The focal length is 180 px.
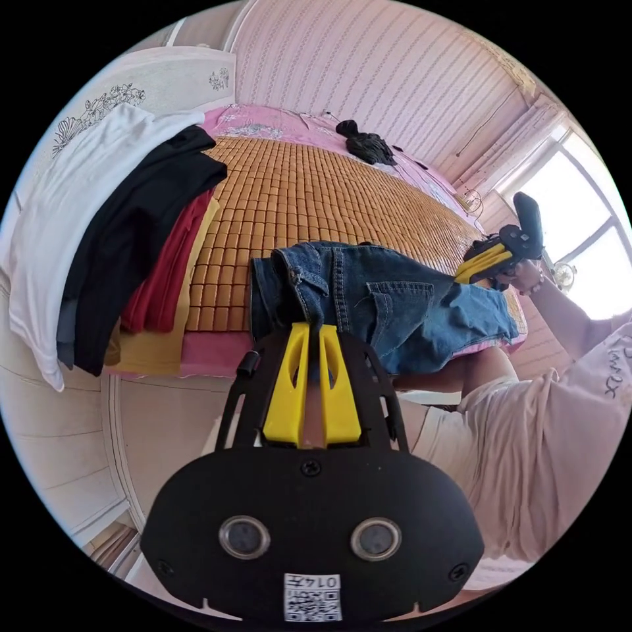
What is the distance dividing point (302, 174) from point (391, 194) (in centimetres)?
45.7

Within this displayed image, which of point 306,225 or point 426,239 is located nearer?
point 306,225

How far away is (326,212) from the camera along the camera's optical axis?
1.730ft

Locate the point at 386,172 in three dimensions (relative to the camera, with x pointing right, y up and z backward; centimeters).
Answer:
(42.4, 94.6, -89.2)

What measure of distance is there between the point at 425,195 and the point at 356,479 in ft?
4.76

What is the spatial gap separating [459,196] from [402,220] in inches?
60.76

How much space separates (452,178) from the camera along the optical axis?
160.6cm

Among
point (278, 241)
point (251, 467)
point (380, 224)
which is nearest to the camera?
point (251, 467)

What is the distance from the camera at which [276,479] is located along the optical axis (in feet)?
0.14

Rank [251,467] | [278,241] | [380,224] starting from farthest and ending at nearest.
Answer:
[380,224] > [278,241] > [251,467]

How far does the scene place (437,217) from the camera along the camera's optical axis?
0.86 m

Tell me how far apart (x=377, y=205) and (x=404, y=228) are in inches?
5.67

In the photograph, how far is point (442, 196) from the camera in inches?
44.64

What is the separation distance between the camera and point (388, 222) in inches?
24.63

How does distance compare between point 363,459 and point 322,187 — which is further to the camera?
point 322,187

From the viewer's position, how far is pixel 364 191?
0.66 m

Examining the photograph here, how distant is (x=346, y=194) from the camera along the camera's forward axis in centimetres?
60.8

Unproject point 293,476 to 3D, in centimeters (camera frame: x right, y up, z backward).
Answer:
(-0.8, -4.6, -4.3)

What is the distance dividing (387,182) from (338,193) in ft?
1.51

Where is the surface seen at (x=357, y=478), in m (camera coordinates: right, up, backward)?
(0.011, -0.046, -0.043)

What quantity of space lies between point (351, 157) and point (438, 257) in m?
0.76

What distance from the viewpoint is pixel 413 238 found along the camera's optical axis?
25.60 inches

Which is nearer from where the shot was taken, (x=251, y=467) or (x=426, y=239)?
(x=251, y=467)
